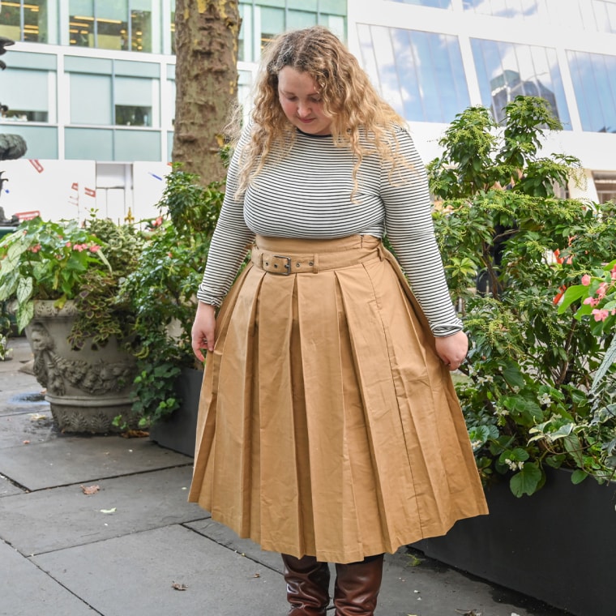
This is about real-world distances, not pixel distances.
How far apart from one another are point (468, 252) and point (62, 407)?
338cm

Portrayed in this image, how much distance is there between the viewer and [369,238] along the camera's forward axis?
8.47 ft

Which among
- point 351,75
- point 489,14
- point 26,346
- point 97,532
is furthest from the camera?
point 489,14

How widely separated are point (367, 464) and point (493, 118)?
66.7 inches

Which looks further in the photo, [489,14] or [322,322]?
[489,14]

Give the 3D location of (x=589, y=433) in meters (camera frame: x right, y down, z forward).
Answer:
(0.96, 0.43, 2.97)

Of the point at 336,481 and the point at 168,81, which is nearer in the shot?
the point at 336,481

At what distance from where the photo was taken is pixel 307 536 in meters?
2.54

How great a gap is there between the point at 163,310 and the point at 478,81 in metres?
37.0

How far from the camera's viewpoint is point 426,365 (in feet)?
8.38

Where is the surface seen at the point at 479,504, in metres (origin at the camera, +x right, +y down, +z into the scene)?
(0.52, 0.60, 2.67)

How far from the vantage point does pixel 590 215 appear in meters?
3.26

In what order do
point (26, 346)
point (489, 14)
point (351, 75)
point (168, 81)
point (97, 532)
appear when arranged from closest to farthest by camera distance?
point (351, 75) → point (97, 532) → point (26, 346) → point (168, 81) → point (489, 14)

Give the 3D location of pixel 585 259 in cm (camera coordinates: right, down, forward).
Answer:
(97, -17, 304)

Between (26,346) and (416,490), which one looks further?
(26,346)

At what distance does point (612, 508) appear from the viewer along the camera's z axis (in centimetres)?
268

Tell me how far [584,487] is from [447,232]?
0.99 m

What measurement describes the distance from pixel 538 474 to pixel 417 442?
0.60 meters

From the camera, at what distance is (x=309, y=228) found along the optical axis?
249 centimetres

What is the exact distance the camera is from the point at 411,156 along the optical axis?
2545 mm

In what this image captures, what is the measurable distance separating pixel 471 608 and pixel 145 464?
2.46 meters

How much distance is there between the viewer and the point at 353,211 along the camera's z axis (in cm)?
249

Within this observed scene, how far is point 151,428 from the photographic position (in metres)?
5.40
